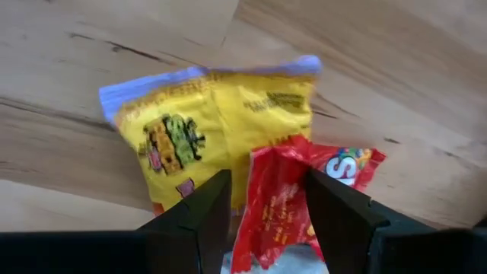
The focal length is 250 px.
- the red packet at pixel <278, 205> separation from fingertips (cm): 1.2
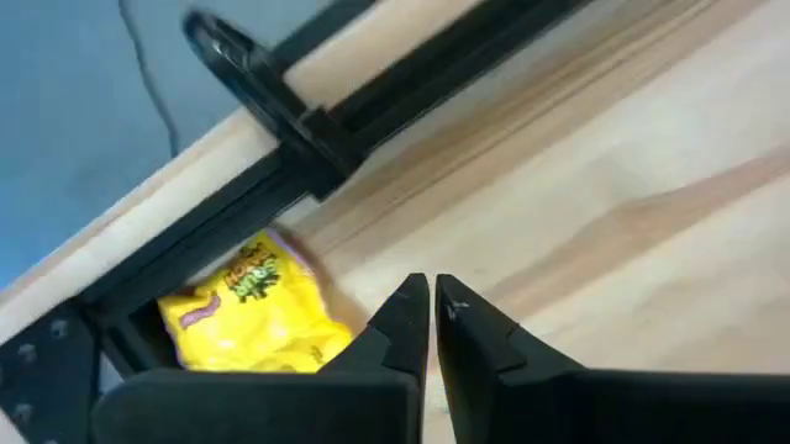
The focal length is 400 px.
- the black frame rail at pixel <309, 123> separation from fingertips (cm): 6.8
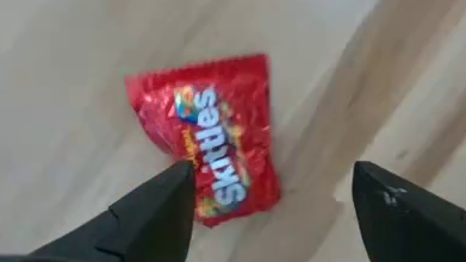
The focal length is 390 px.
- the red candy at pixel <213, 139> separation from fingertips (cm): 8.0
